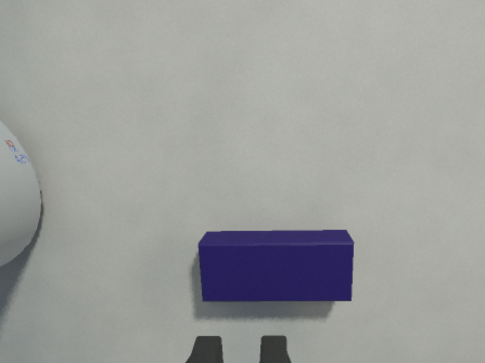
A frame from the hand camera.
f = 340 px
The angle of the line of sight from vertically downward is 11°.
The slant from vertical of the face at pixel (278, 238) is 2°.
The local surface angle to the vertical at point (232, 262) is 90°.
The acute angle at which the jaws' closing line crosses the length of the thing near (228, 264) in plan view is 1°.
